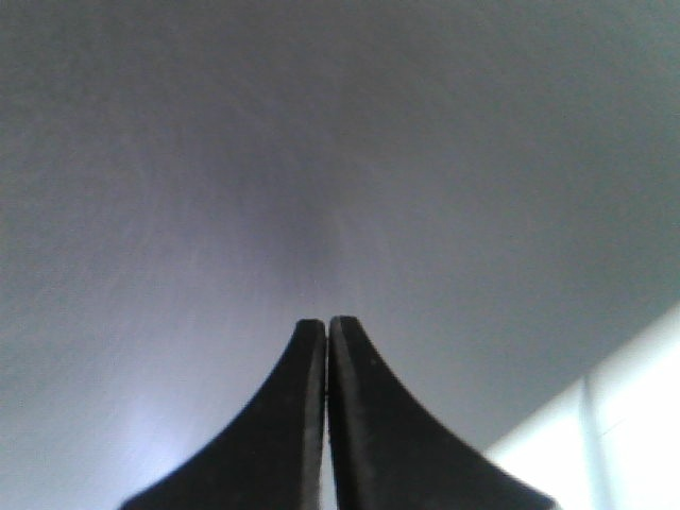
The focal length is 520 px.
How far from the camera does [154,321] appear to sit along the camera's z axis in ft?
0.469

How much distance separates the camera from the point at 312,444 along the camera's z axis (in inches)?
2.91

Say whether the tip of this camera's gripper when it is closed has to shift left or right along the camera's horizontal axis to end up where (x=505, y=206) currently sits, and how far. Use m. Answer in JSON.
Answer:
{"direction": "right", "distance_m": 0.048}

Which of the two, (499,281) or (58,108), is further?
(499,281)

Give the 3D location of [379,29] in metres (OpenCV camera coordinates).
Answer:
(0.011, -0.043, 0.108)

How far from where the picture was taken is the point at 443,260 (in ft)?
0.491

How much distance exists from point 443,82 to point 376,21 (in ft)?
0.069

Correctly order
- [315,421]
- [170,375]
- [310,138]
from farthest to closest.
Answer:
[170,375], [310,138], [315,421]

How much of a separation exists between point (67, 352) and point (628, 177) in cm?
15.8

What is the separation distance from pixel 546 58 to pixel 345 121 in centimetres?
4.7

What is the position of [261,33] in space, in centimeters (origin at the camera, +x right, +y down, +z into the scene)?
(-1.3, -4.1, 10.5)

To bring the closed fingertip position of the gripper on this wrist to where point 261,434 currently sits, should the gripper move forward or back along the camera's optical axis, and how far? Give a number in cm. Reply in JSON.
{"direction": "back", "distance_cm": 4.8}

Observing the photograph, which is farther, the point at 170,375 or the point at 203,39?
the point at 170,375

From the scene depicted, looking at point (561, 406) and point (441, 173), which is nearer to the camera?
point (441, 173)

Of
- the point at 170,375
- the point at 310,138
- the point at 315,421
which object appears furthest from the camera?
the point at 170,375

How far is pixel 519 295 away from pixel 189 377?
10.5 cm

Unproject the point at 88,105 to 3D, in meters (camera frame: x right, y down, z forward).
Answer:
(-0.048, -0.026, 0.105)

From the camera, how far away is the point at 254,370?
0.167m

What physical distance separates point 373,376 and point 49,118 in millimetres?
81

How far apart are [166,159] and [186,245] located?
0.080 feet

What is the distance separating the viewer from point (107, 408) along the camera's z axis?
0.160 meters

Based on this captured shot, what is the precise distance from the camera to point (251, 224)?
132 mm

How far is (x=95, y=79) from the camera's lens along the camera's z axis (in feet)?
0.336

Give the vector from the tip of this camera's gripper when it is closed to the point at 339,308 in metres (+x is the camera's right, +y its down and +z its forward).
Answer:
(0.004, -0.008, 0.037)

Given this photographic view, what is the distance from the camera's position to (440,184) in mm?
134

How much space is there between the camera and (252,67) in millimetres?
108

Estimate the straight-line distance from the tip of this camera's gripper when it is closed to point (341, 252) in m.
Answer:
0.035
